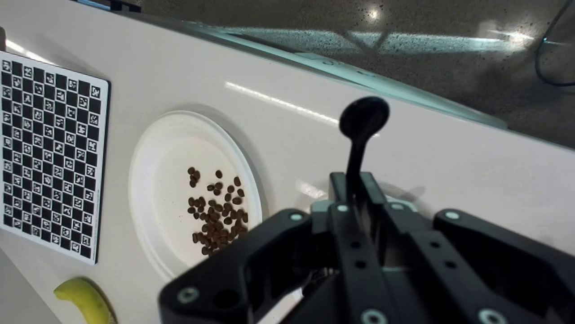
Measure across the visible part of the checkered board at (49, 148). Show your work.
Real size: about 29.6 cm
Edge pixels: (44, 244), (55, 66)
Size in the image = sqrt((55 - 44)^2 + (244 - 66)^2) = 178 px
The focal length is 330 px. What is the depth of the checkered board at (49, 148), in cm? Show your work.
Depth = focal length * real size / size in the image = 330 * 29.6 / 178 = 54.9 cm
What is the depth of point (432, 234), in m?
0.10
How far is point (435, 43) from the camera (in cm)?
107.7
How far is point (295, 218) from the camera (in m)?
0.12
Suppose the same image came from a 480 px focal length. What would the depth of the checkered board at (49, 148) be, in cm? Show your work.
Depth = focal length * real size / size in the image = 480 * 29.6 / 178 = 79.8 cm
